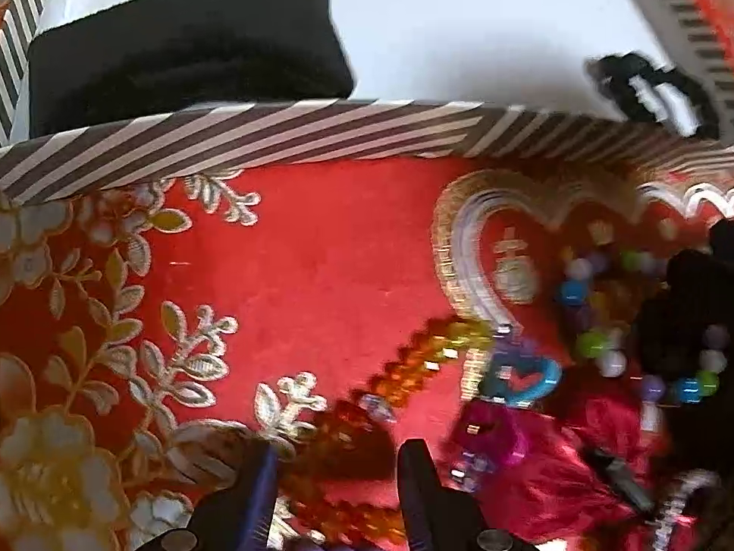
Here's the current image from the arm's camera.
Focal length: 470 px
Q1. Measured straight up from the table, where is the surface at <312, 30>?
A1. 2.8 cm

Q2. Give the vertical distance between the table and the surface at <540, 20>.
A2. 0.0 cm

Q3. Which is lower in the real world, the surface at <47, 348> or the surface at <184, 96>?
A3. the surface at <47, 348>

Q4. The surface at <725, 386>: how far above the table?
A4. 2.3 cm

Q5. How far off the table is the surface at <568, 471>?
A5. 1.7 cm

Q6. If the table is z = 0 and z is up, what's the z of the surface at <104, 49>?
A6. 3.0 cm

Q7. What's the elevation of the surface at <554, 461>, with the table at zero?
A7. 1.6 cm

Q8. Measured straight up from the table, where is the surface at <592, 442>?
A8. 1.6 cm

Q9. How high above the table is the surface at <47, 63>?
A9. 2.6 cm

